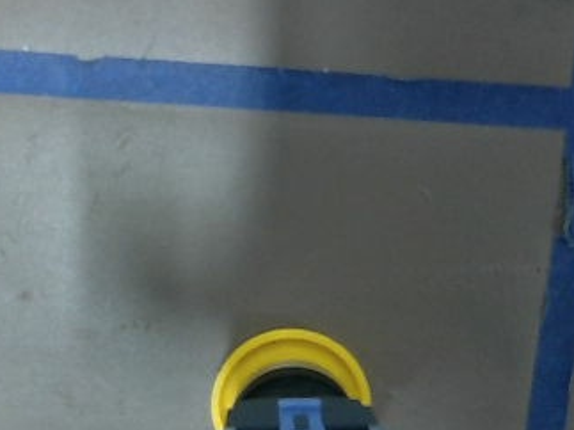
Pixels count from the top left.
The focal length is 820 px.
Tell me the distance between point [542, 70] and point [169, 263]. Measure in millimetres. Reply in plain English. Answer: I get 100 mm.
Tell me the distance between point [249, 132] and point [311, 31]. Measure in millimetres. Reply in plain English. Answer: I get 28 mm.
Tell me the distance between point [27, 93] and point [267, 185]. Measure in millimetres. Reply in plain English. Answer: I get 61 mm.
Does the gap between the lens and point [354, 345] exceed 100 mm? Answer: yes
